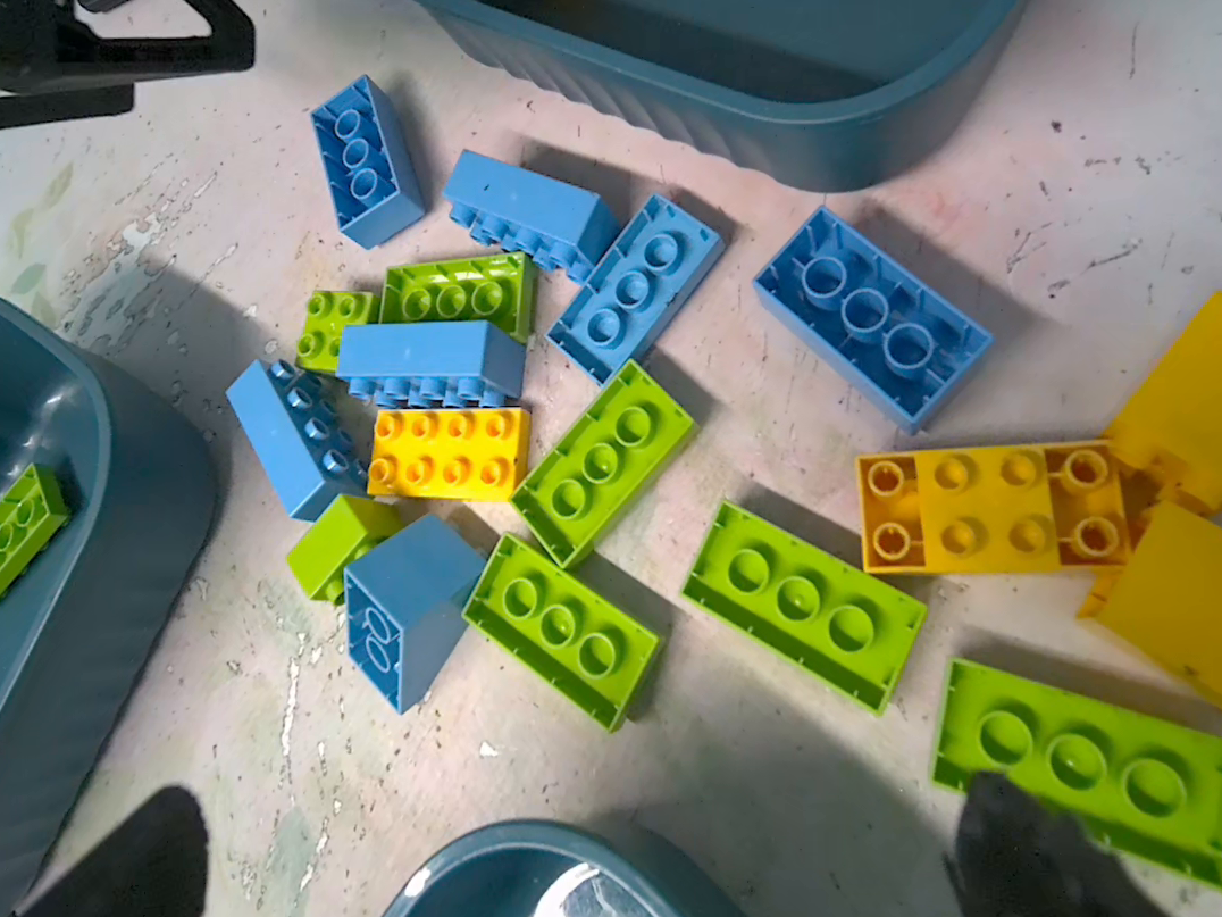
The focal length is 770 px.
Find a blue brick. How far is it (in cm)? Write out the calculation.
Position in the image: (870, 318)
Opposite edges: (788, 243), (952, 387)
Span in the image = sqrt((952 - 788)^2 + (387 - 243)^2) = 218 px
Real span ≈ 6.5 cm
Depth = focal length * real span / span in the image = 770 * 6.5 / 218 = 23.0 cm
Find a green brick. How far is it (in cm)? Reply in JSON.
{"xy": [1151, 778], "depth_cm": 18.8}
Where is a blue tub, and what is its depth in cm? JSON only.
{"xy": [787, 16], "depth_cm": 28.9}
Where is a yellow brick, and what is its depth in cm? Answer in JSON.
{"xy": [453, 456], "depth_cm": 28.7}
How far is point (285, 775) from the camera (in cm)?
29.1
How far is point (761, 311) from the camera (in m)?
0.266
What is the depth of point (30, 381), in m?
0.375
